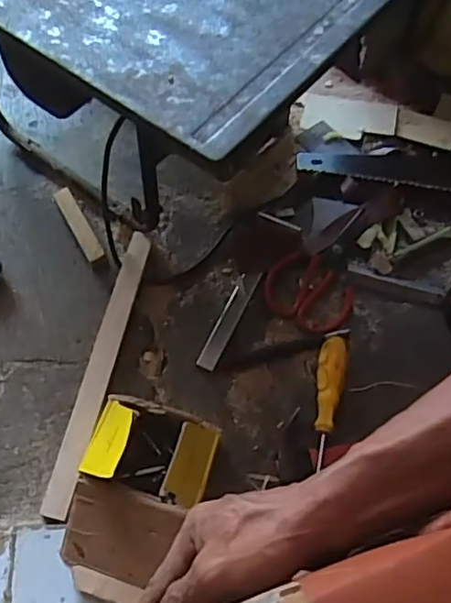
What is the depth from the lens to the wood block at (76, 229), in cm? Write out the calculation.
Edge pixels: (59, 189), (98, 260)
Physical size across the line of sight ~ 9.9 cm
Size in the image = sqrt((98 - 59)**2 + (260 - 189)**2) = 81 px
Focal length ~ 590 px
Distance from the camera = focal length * physical size / size in the image = 590 * 9.9 / 81 = 72.1 cm
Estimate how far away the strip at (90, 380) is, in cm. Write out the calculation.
Edge pixels: (143, 233), (50, 522)
Physical size across the line of sight ~ 32.9 cm
Size in the image = sqrt((143 - 50)**2 + (522 - 233)**2) = 304 px
Distance from the camera = focal length * physical size / size in the image = 590 * 32.9 / 304 = 63.9 cm
